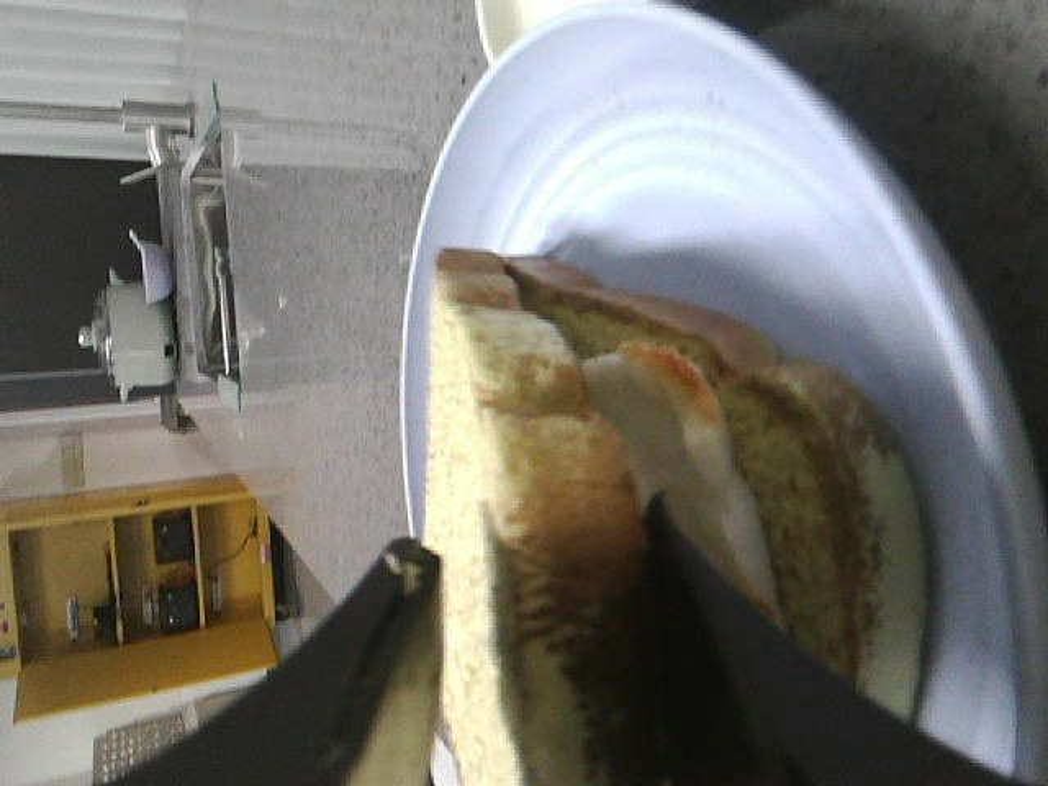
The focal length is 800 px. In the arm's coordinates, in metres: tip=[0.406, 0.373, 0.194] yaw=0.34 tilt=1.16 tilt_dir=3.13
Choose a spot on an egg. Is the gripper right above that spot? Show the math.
Egg: at (664, 411)
Spot straight below the gripper: (539, 595)
Offset right in the picture ≈ -0.008 m (as if seen from straight overhead; perspective puts the point's pixel right of the landing spot)
Offset up in the picture ≈ 0.025 m
Picture right, in the arm's axes = (cos(yaw), sin(yaw)) = (cos(0.34), sin(0.34)) = (0.943, 0.333)
Picture up, in the arm's axes = (-sin(yaw), cos(yaw)) = (-0.333, 0.943)
Move = offset right × picture right + offset up × picture up = -0.008 × (0.943, 0.333) + 0.025 × (-0.333, 0.943) = (-0.016, 0.021) m
Target = tip + move = (0.406, 0.373) + (-0.016, 0.021) = (0.390, 0.394) m
Distance to move = √((-0.016)² + 0.021²) = 0.026 m
Lined up (within 0.02 m)? 0.026 ≥ 0.02, so no
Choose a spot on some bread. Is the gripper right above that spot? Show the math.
Bread: at (493, 493)
Spot straight below the gripper: (539, 595)
Offset right in the picture ≈ 0.006 m (as if seen from straight overhead; perspective puts the point's pixel left of the landing spot)
Offset up in the picture ≈ 0.017 m
Picture right, in the arm's axes = (cos(yaw), sin(yaw)) = (cos(0.34), sin(0.34)) = (0.943, 0.333)
Picture up, in the arm's axes = (-sin(yaw), cos(yaw)) = (-0.333, 0.943)
Move = offset right × picture right + offset up × picture up = 0.006 × (0.943, 0.333) + 0.017 × (-0.333, 0.943) = (0.000, 0.018) m
Target = tip + move = (0.406, 0.373) + (0.000, 0.018) = (0.406, 0.391) m
Distance to move = √(0.000² + 0.018²) = 0.018 m
Lined up (within 0.02 m)? 0.018 < 0.02, so yes
